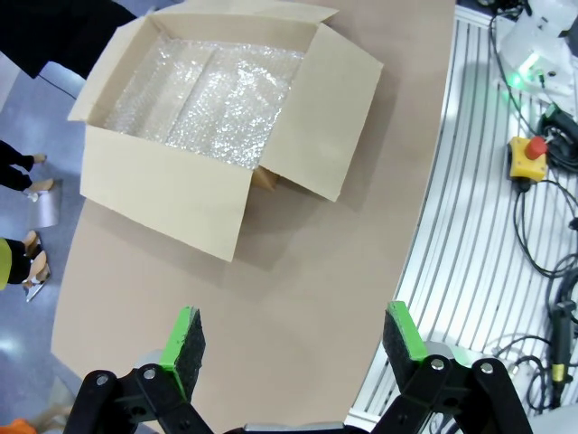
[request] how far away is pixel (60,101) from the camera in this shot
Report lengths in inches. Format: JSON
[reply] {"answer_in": 73.6}
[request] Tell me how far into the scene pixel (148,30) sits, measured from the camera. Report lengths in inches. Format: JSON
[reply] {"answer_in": 21.1}
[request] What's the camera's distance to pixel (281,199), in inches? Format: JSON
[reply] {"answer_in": 19.8}
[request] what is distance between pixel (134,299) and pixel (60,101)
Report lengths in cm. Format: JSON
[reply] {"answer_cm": 218.9}
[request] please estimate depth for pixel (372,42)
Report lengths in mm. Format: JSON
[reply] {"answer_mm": 519}
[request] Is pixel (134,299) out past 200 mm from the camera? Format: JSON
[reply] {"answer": true}
